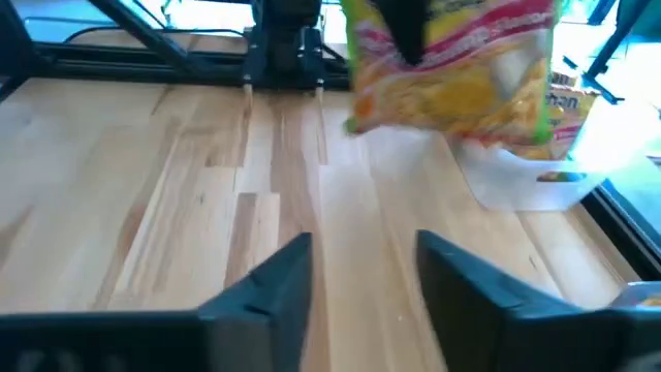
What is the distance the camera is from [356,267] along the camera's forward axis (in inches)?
12.35

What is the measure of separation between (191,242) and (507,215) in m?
0.34

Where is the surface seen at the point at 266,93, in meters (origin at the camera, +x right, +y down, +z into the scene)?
(-0.107, -0.143, 0.511)

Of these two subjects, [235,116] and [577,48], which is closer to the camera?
[235,116]

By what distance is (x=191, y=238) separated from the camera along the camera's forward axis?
31.7 centimetres

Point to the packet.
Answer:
(453,76)

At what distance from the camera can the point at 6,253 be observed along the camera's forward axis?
286 millimetres

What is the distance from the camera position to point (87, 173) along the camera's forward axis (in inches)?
14.18

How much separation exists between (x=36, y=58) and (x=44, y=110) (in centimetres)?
9.7

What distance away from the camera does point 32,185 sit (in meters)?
0.34

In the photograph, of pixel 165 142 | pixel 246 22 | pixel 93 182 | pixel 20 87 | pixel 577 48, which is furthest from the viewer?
pixel 577 48

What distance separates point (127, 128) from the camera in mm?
419

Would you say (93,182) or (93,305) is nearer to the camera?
(93,305)

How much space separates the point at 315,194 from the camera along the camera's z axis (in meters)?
0.37

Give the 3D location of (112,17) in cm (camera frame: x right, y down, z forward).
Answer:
(-29.3, -22.2, 43.1)

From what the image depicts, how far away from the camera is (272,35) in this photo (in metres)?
0.48

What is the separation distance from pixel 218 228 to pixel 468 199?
0.916 ft

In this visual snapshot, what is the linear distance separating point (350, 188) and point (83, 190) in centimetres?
28.2
